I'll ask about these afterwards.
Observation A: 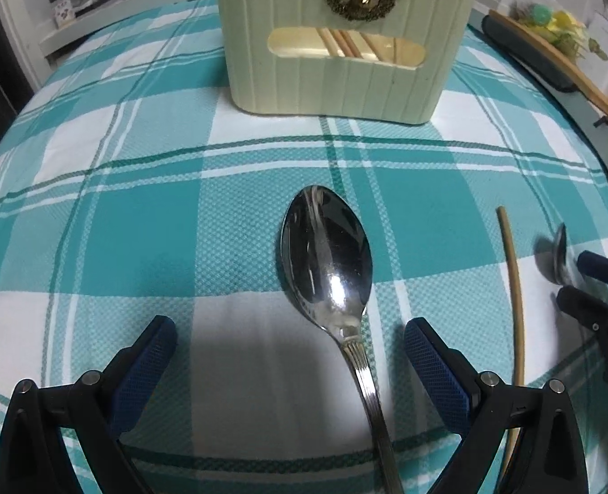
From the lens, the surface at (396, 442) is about 4 inches away.
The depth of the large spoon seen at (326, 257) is 4 inches.
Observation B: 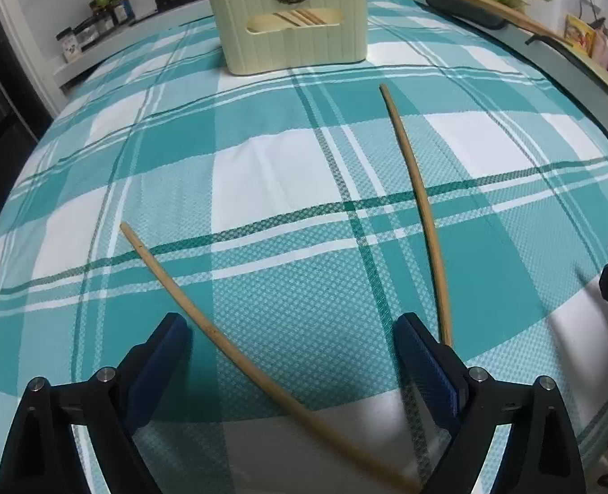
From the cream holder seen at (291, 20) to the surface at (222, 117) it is 5 inches.
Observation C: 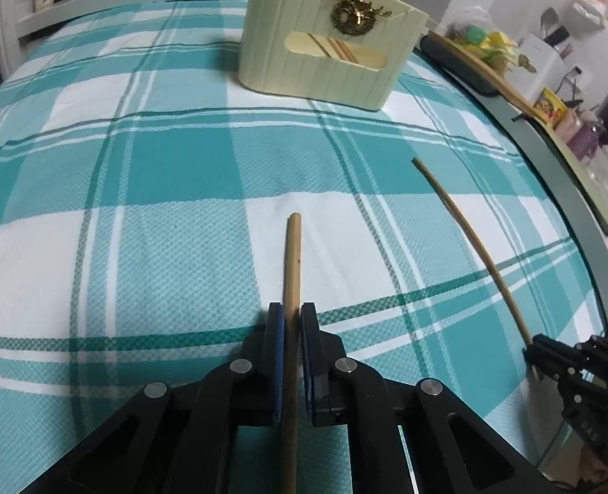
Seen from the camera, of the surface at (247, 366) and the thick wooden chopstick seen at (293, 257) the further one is the thick wooden chopstick seen at (293, 257).
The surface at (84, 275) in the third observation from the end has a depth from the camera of 5 inches.
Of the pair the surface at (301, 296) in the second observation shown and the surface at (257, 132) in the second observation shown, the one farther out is the surface at (257, 132) in the second observation shown.
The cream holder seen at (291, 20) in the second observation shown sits 8 inches from the camera.
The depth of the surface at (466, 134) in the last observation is 12 inches.
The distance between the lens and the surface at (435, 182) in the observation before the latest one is 6 inches.
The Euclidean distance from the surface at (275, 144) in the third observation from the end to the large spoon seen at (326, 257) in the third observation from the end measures 4 inches.
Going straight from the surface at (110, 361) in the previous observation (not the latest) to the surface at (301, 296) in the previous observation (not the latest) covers 4 inches.
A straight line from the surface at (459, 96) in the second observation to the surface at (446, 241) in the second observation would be 7 inches long.
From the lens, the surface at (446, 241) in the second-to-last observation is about 5 inches away.
